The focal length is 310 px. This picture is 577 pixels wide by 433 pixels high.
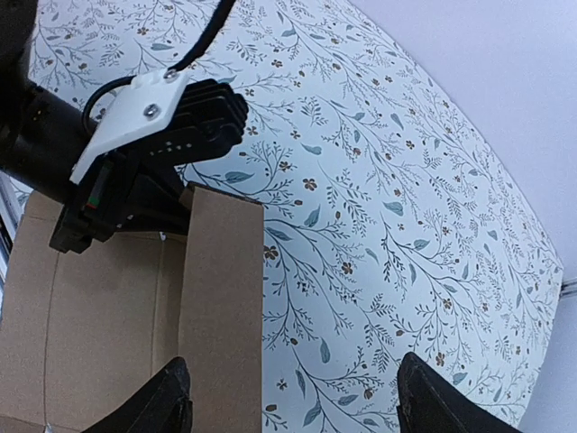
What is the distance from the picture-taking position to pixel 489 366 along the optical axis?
13.96 inches

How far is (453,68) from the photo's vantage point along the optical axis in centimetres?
51.6

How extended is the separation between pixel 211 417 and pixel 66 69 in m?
0.421

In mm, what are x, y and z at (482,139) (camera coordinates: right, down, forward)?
(406, -158, 547)

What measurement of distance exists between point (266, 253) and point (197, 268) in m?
0.150

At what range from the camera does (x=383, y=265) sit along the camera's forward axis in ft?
1.148

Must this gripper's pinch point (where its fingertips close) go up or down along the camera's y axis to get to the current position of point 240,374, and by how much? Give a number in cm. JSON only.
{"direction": "down", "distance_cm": 3.3}

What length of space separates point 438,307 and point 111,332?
1.223 feet

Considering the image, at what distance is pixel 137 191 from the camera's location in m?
0.161

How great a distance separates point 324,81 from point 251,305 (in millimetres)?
370

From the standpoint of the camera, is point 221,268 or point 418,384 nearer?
point 418,384

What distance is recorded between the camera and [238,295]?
166 mm

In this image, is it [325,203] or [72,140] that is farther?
[325,203]

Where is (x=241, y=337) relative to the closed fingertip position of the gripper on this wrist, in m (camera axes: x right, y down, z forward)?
(-0.028, 0.014, 0.063)

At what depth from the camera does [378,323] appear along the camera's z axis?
0.321 meters

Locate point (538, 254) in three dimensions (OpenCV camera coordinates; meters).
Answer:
(0.523, 0.084, 0.496)

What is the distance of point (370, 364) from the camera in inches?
11.83

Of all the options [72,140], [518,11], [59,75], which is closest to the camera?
[72,140]

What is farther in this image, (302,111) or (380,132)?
(380,132)

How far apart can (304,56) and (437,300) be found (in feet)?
1.333

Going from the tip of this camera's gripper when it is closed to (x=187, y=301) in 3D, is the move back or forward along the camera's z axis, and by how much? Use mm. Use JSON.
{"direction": "forward", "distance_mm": 58}

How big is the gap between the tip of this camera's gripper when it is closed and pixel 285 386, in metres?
0.205

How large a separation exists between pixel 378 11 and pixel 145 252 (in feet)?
2.115

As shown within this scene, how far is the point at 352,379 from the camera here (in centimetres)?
28.8

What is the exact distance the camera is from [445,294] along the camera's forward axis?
368 millimetres

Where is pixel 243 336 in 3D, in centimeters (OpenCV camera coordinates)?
(-2.5, 6.6, 15.7)

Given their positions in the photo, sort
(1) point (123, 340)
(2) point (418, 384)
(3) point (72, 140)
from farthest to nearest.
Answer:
(1) point (123, 340) → (3) point (72, 140) → (2) point (418, 384)
